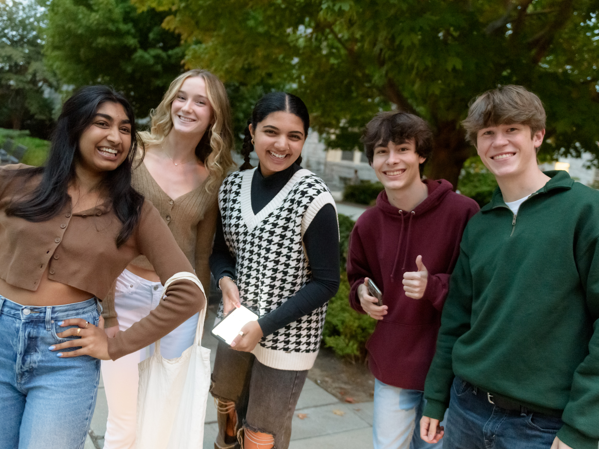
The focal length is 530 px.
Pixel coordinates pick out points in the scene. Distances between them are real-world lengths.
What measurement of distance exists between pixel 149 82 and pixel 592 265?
12.8m

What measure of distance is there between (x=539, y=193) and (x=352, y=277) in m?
0.96

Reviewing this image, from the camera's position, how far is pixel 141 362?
6.98 feet

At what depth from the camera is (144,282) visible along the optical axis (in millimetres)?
2362

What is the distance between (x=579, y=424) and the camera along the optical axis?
5.06 ft

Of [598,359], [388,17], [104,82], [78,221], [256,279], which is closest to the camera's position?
[598,359]

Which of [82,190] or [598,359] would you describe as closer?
[598,359]

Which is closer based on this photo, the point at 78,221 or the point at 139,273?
the point at 78,221

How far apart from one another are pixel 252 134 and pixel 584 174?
23.2m

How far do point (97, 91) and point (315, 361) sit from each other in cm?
399

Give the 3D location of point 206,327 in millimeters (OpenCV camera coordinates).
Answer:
(-958, 1069, 5459)

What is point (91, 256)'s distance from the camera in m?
1.81

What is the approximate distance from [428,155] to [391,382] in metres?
0.98

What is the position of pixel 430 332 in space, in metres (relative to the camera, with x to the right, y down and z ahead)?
(0.55, 0.45, 2.25)

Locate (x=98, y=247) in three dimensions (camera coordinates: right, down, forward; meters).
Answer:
(-0.70, 0.08, 1.82)

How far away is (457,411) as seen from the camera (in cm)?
191

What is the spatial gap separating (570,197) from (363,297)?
2.94 ft

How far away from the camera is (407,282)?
206 centimetres

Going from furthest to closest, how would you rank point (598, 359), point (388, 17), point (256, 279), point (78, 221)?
point (388, 17) > point (256, 279) > point (78, 221) > point (598, 359)

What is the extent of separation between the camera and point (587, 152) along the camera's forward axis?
690 centimetres

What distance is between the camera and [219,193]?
2.48 metres

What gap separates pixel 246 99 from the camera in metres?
13.4

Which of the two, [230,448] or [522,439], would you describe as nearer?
[522,439]
